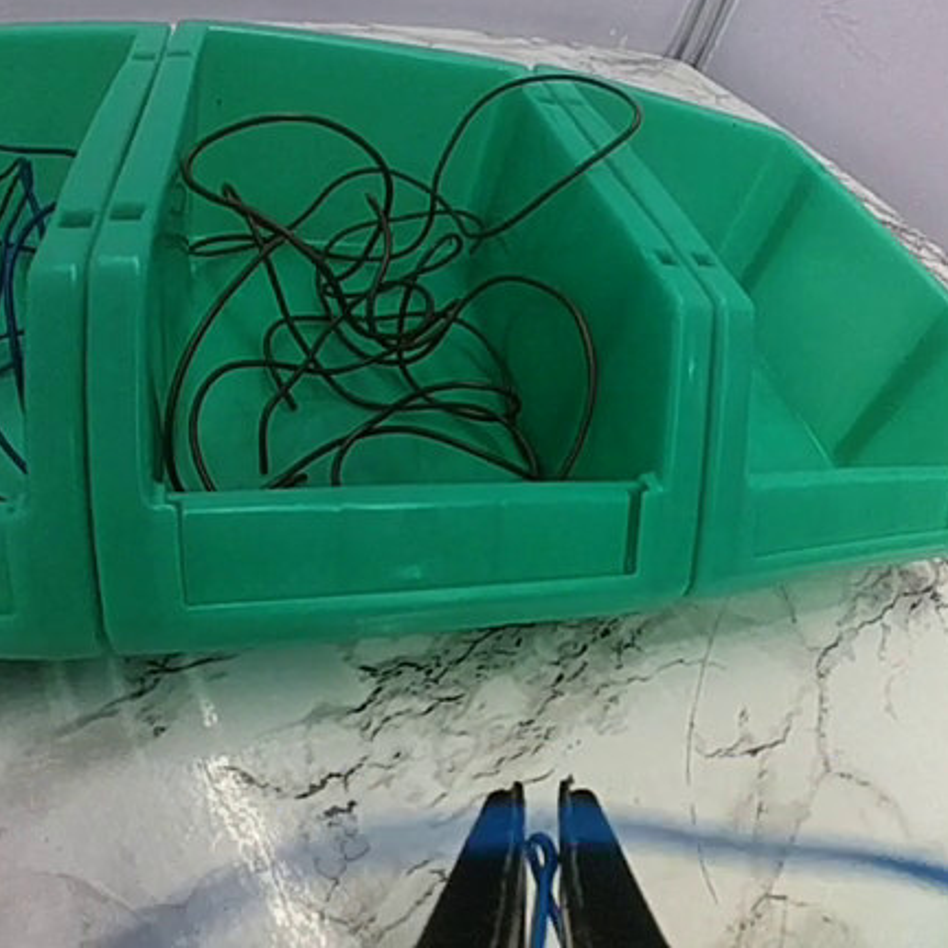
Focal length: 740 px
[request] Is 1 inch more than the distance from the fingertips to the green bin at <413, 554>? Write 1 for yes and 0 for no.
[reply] 0
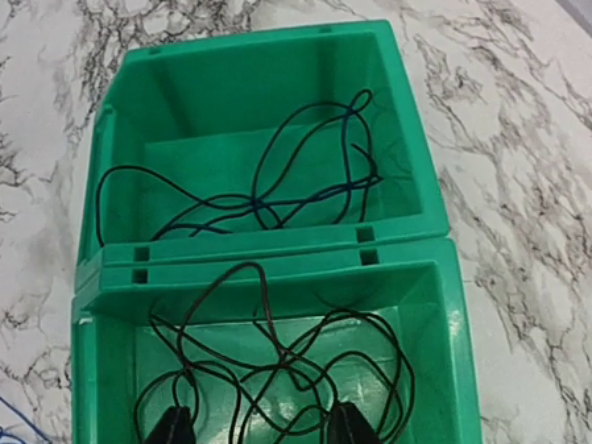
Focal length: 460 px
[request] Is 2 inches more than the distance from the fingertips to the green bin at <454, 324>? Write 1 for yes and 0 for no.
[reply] 0
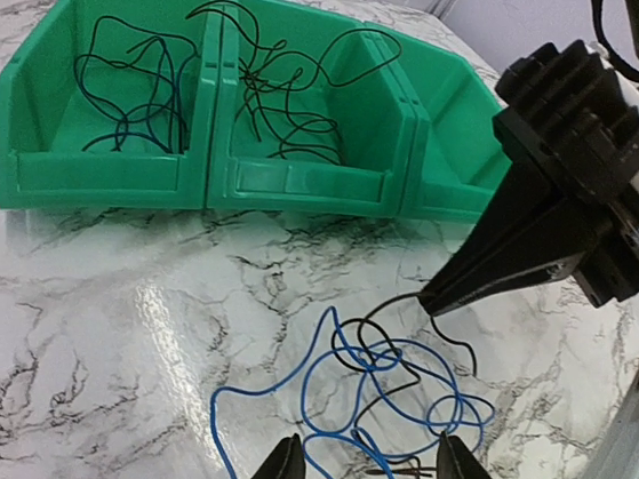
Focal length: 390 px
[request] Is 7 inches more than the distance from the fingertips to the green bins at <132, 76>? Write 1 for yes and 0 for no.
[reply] 0
